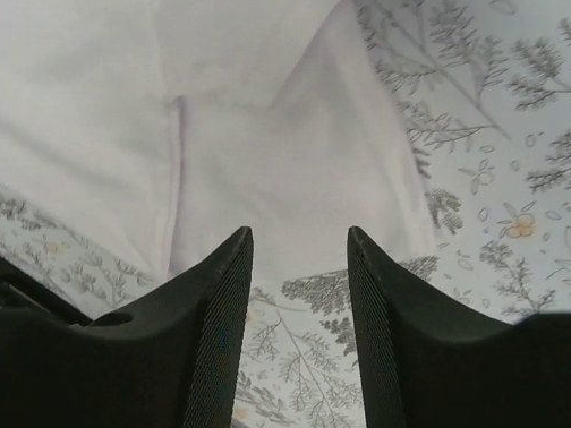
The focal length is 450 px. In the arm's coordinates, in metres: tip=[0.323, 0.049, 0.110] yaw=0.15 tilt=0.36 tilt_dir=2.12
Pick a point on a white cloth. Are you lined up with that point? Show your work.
White cloth: pixel (318, 164)
Where the gripper would land: (328, 118)
Offset right in the picture ≈ -0.004 m
Offset up in the picture ≈ -0.029 m
Picture right, in the arm's axes = (cos(yaw), sin(yaw)) = (cos(0.15), sin(0.15)) = (0.989, 0.149)
Picture up, in the arm's axes = (-sin(yaw), cos(yaw)) = (-0.149, 0.989)
Move = offset right * picture right + offset up * picture up = -0.004 * (0.989, 0.149) + (-0.029) * (-0.149, 0.989) = (0.000, -0.029) m
New position = tip + move = (0.323, 0.049) + (0.000, -0.029) = (0.323, 0.020) m
Length of the move = sqrt(0.000^2 + (-0.029)^2) = 0.029 m
Lined up (within 0.02 m)? 0.029 >= 0.02, so no
